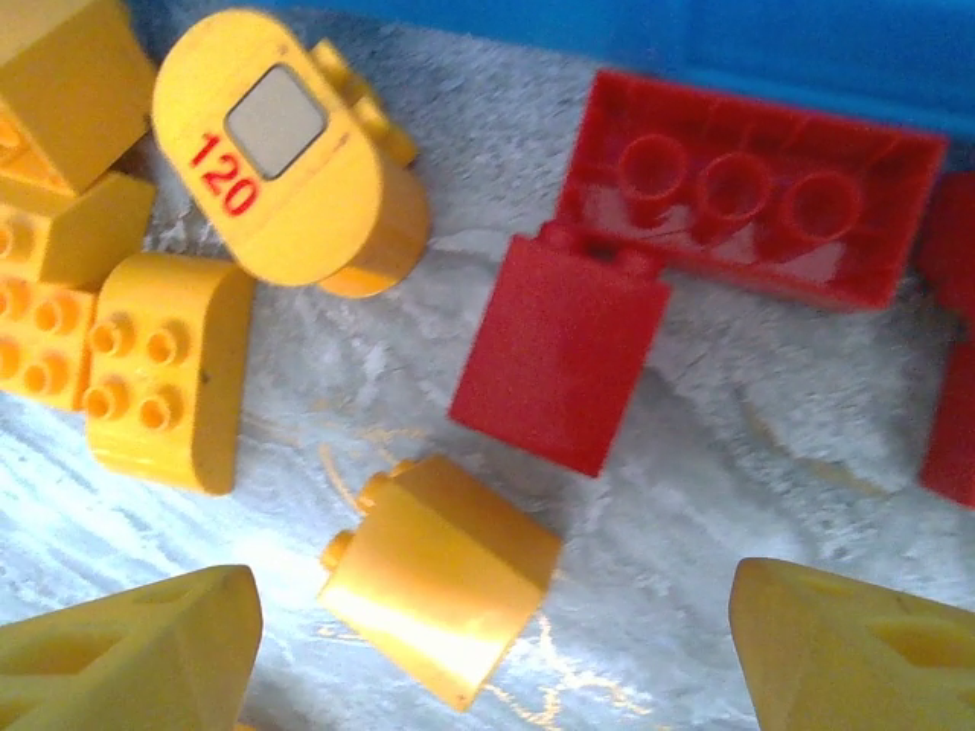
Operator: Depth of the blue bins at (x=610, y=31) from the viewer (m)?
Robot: I'd estimate 0.103 meters.
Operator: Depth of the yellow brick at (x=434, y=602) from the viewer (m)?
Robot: I'd estimate 0.117 meters.
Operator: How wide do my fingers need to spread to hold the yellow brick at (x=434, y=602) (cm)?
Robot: Close to 3.9 centimeters.
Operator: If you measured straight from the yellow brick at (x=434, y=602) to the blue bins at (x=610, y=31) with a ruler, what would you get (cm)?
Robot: I get 11.1 centimeters.
